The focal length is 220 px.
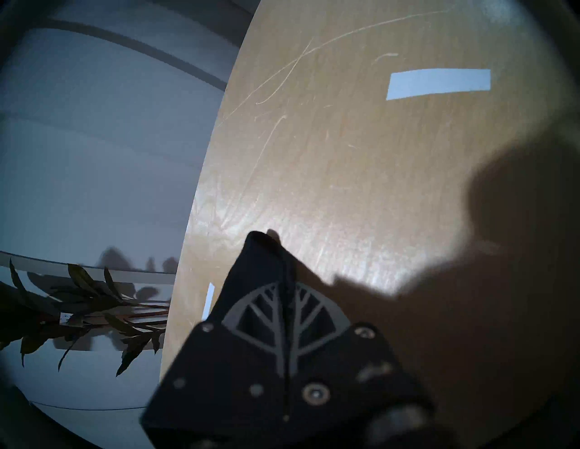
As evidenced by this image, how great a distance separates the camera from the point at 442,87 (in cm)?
7.6

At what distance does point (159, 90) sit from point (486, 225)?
1.511 m

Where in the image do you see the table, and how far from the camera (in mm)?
[361, 156], 100 mm

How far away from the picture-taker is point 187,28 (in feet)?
4.064

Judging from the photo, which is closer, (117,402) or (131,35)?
(131,35)

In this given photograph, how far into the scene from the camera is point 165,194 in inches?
56.03

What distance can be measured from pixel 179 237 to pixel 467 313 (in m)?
1.703

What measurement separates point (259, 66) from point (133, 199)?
1.464 m

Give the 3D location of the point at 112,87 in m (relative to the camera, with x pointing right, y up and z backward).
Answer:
(-0.916, 0.719, -0.957)

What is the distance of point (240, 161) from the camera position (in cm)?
18.6

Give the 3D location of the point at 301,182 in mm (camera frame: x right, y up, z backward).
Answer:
(8, 24, -127)

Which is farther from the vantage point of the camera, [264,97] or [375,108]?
[264,97]

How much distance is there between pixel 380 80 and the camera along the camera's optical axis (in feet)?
0.320

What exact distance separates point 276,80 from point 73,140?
4.980ft

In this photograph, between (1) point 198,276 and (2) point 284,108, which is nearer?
(2) point 284,108

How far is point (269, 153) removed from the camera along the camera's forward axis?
0.156 meters

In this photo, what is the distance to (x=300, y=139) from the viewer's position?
0.133 meters

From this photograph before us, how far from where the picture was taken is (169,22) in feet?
3.793
